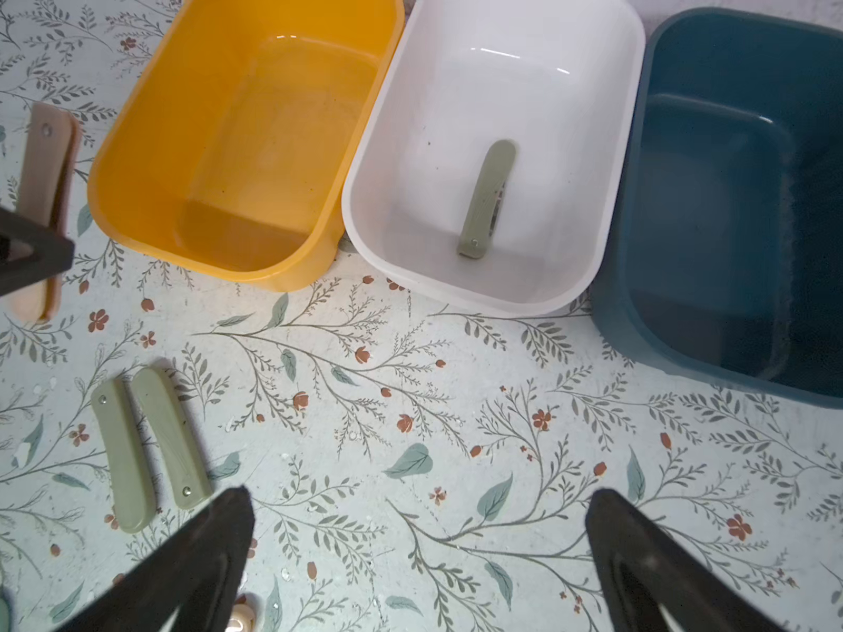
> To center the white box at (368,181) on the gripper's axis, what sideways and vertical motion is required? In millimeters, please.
In the tool frame, pointing the fingers straight at the white box at (368,181) calls for a shift of 38 mm left and 52 mm up.
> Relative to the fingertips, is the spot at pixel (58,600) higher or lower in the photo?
The spot at pixel (58,600) is lower in the photo.
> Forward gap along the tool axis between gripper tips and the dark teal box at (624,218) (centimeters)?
Roughly 15.3 cm.
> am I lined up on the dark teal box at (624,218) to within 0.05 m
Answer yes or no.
No.
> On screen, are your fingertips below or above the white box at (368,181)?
In the picture, the fingertips are below the white box at (368,181).
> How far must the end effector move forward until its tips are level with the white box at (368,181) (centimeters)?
About 19.6 cm, forward only.
